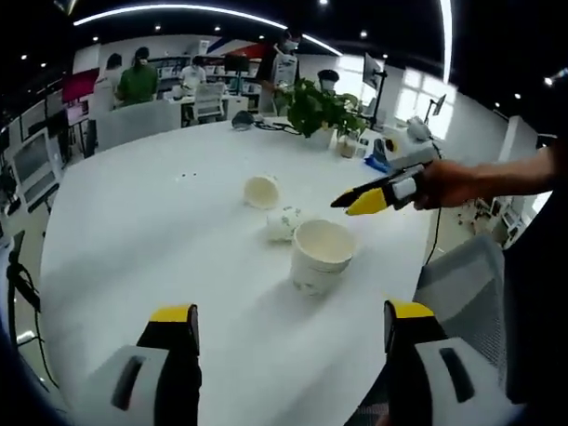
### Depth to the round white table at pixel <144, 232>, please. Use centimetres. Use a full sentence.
Measured from the camera, the round white table at pixel <144, 232> is 31.0 cm away.

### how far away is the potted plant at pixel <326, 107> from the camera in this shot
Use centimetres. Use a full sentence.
The distance from the camera to the potted plant at pixel <326, 107> is 68.3 cm.

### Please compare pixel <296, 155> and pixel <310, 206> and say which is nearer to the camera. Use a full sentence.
Comparing pixel <296, 155> with pixel <310, 206>, the nearer to the camera is pixel <310, 206>.

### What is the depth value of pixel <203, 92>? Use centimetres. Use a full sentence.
The range from the camera to pixel <203, 92> is 228.9 cm.

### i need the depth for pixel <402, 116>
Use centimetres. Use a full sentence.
The camera depth at pixel <402, 116> is 420.3 cm.

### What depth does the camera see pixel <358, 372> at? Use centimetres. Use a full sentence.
Seen from the camera, pixel <358, 372> lies at a depth of 17.7 cm.

